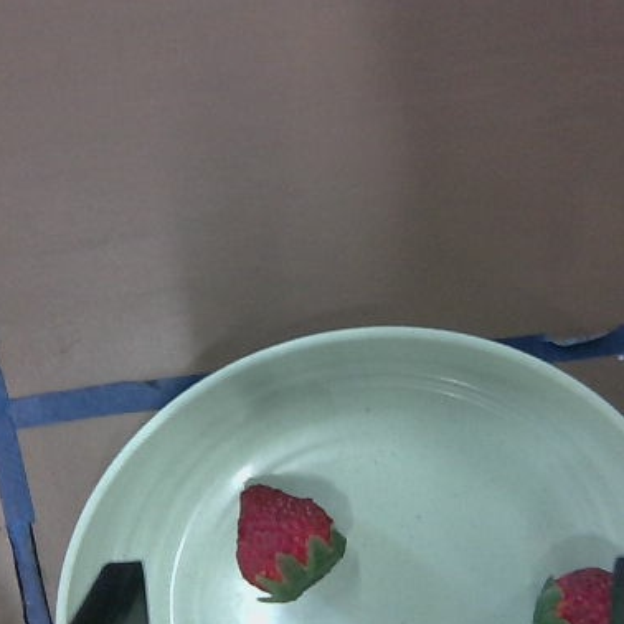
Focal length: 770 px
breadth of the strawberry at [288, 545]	2.9 centimetres
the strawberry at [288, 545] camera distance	22.0 centimetres
